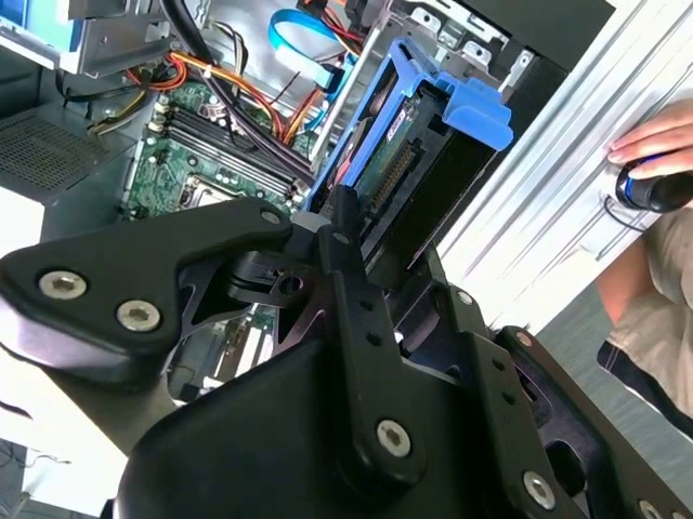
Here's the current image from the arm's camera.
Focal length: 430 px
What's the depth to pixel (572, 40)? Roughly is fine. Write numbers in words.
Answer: twenty-two centimetres
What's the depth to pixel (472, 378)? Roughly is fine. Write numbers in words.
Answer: nine centimetres
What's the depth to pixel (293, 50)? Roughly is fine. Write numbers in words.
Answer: twenty-two centimetres
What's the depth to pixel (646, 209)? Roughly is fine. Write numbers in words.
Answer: forty-two centimetres
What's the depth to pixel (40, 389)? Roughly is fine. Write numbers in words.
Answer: six centimetres
